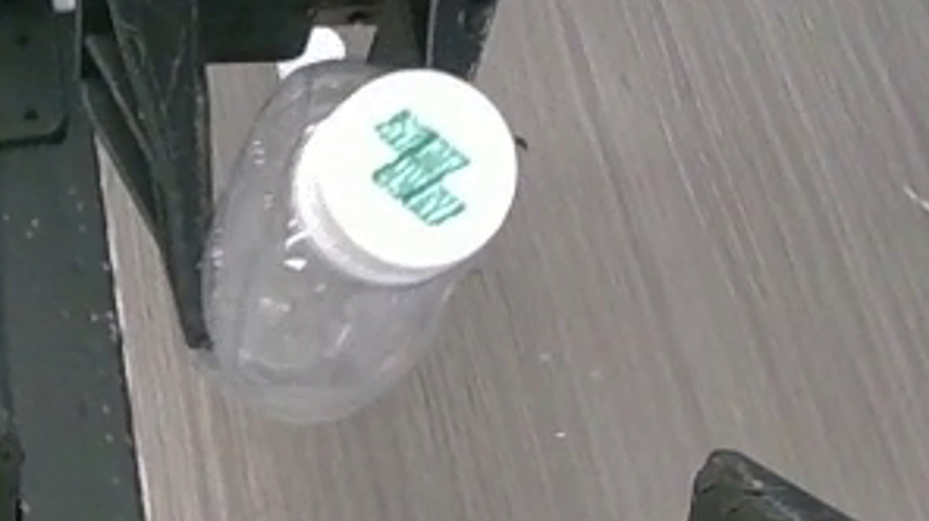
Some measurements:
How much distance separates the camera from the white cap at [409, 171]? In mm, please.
178 millimeters.
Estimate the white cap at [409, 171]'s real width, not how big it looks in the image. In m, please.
0.033 meters.
